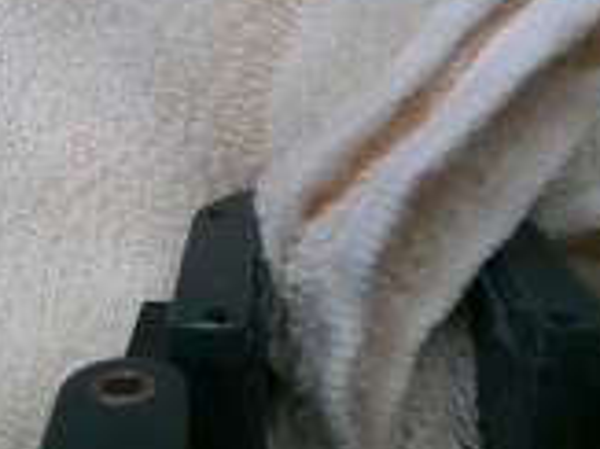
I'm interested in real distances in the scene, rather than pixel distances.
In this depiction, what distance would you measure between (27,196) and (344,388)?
0.149ft

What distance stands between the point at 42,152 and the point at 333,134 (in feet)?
0.124

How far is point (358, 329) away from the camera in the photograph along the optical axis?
78 millimetres

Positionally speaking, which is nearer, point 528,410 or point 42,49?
point 528,410

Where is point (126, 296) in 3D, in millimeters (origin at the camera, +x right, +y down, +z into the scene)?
(-20, 8, 91)

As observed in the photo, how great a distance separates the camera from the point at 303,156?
0.273ft

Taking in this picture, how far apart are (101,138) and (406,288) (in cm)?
4.1

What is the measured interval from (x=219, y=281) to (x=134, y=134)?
0.025 meters

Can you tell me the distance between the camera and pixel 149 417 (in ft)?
0.213

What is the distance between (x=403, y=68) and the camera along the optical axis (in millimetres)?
79

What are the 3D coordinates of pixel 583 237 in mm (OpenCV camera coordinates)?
(35, 2, 101)

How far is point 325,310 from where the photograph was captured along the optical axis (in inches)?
3.11

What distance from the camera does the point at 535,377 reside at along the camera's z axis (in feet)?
0.239

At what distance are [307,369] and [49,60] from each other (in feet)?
0.163

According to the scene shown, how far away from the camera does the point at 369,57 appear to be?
81mm

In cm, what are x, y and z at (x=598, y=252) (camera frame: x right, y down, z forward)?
(3.9, 0.4, 10.5)

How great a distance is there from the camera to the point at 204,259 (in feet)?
0.270

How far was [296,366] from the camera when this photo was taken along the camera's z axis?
0.274ft

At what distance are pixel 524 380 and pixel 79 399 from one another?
4.0 centimetres
